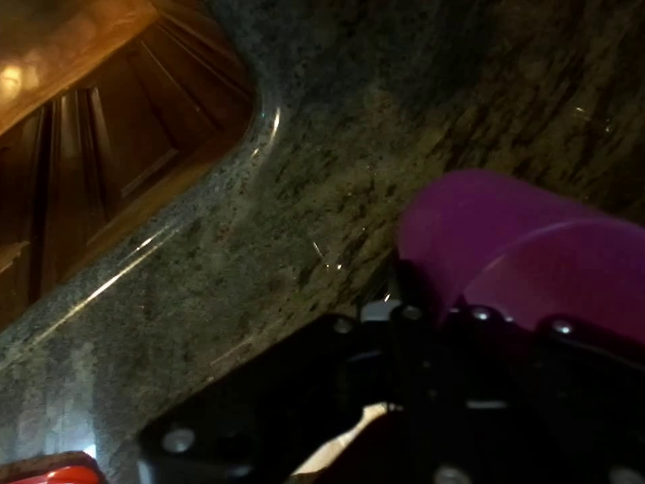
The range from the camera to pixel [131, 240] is 14.5 in.
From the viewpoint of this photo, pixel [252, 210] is 15.3 in away.
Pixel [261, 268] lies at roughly 16.4 in from the camera.
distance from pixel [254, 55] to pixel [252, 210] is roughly 4.5 in
